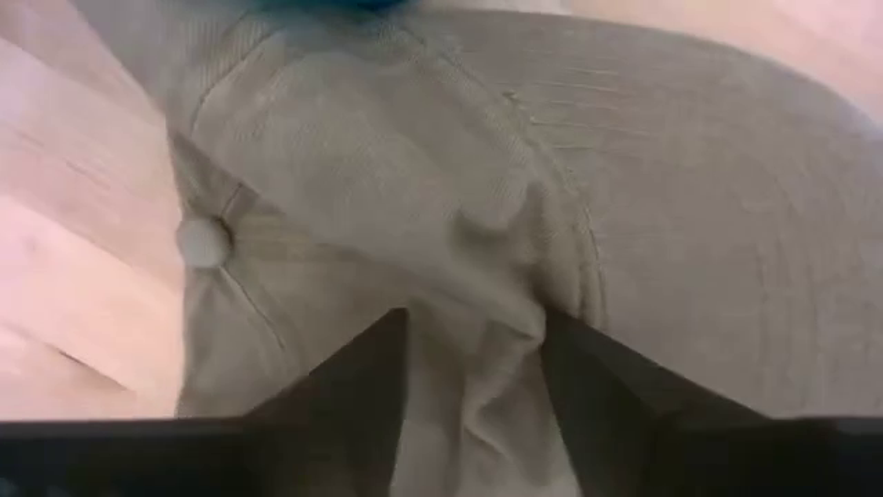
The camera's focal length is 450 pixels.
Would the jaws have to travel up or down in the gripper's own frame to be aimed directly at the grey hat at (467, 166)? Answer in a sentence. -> To aim directly at the grey hat at (467, 166), the end effector must shift, in its own frame, up.
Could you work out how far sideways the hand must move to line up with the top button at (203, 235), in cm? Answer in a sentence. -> The off-center distance of the top button at (203, 235) from the gripper centerline is 7.8 cm to the left.
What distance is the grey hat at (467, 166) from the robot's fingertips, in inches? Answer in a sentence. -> The straight-line distance between the gripper tips and the grey hat at (467, 166) is 1.6 in.
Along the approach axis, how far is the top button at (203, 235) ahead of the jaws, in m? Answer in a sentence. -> Depth-wise, along the approach, the top button at (203, 235) lies in front of the fingers by 0.026 m.
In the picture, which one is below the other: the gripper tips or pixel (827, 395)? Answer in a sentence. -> In the picture, pixel (827, 395) is below the gripper tips.
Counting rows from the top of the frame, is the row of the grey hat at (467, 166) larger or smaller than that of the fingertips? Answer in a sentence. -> The row number is smaller for the grey hat at (467, 166).
